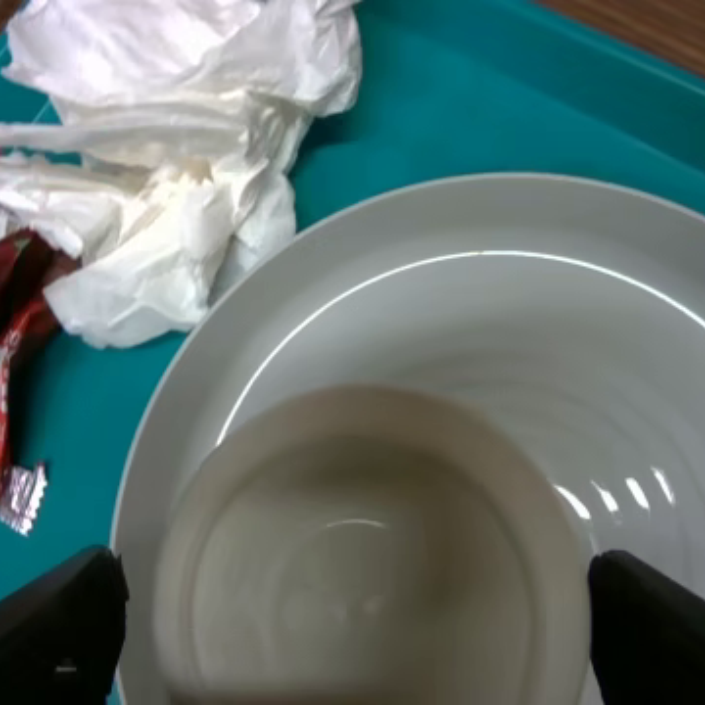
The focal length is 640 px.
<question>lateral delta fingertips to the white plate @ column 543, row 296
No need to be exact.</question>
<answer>2 inches to the right</answer>
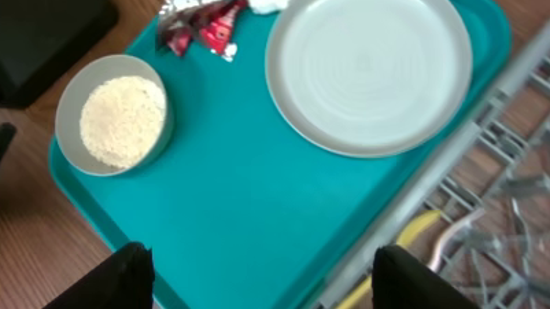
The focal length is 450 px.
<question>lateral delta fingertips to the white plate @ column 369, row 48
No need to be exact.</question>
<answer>4 inches to the right</answer>
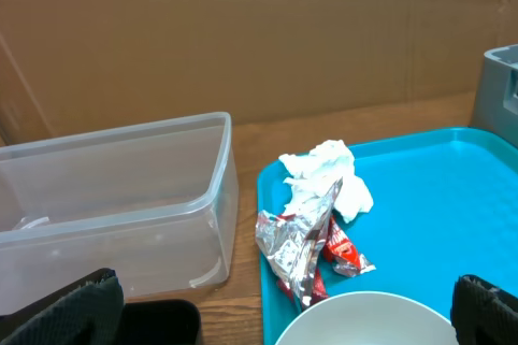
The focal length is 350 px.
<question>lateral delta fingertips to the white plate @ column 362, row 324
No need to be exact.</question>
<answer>2 inches to the right</answer>
